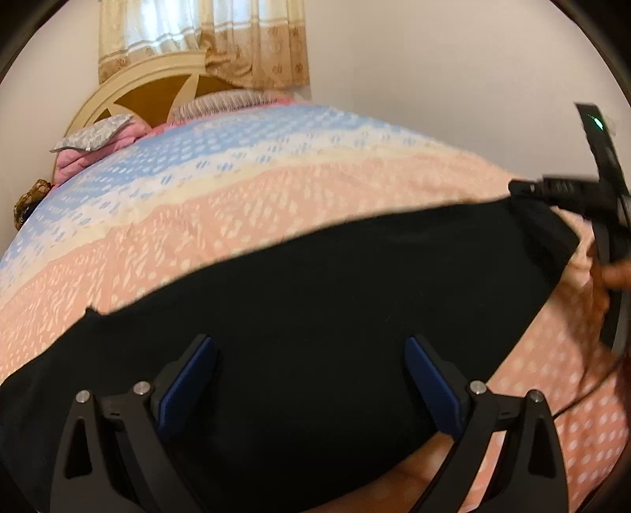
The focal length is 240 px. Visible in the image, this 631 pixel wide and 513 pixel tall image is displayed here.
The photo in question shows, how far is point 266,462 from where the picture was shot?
0.079 meters

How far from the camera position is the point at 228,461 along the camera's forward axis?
3.07 inches

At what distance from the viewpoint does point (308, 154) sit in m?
0.412

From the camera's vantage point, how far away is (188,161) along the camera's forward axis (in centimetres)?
44.1

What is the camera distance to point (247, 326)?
4.97 inches

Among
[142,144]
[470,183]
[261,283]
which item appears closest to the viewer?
[261,283]

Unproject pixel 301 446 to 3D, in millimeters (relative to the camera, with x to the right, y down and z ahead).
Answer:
(-2, 76, 83)

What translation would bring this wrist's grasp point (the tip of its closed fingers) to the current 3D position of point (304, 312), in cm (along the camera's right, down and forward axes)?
(-0.1, -1.1, 0.0)

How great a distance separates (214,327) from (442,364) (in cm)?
11.5

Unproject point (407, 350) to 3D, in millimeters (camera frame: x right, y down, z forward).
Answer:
(47, 38, 103)

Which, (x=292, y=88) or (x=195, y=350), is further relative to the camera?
(x=292, y=88)

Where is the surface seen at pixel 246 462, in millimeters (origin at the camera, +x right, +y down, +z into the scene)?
(-27, 85, 78)

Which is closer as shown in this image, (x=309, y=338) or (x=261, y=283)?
(x=309, y=338)

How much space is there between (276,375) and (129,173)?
0.652 m

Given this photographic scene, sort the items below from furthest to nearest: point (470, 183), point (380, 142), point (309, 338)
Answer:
point (380, 142), point (470, 183), point (309, 338)

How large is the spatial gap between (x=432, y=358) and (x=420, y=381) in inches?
0.45

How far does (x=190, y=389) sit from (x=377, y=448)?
8.3 cm

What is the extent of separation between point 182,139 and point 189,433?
842 mm

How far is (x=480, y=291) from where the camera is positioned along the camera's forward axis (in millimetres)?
136

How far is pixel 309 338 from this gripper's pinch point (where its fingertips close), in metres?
0.011

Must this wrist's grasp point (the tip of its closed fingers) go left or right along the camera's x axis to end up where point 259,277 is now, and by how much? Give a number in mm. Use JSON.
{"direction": "left", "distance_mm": 30}

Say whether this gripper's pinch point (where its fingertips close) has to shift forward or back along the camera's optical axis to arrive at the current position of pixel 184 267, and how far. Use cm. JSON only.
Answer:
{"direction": "forward", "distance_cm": 5.4}

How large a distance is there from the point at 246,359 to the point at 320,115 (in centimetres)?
91.9

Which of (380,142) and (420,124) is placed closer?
(380,142)

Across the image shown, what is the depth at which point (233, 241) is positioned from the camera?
203 mm

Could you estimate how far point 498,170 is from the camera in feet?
1.336

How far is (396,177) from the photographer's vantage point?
306 millimetres
